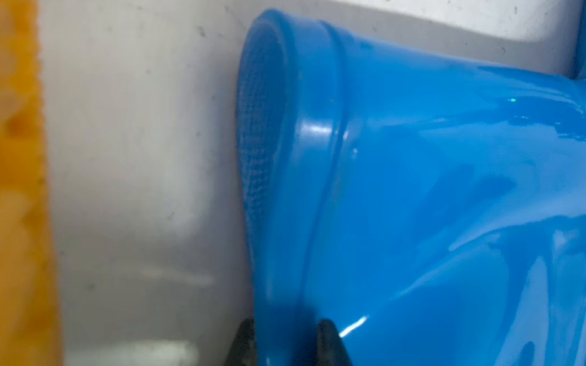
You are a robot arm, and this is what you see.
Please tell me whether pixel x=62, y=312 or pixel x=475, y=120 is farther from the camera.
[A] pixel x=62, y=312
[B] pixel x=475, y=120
B
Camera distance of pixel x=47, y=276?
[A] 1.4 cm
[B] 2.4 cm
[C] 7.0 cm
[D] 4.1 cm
C
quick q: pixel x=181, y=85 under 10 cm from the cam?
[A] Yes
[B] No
A
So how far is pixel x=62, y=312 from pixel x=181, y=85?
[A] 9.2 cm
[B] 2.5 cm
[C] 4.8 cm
C
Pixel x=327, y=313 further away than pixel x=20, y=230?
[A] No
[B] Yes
B
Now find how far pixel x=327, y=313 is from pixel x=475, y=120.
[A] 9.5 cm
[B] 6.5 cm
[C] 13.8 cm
B
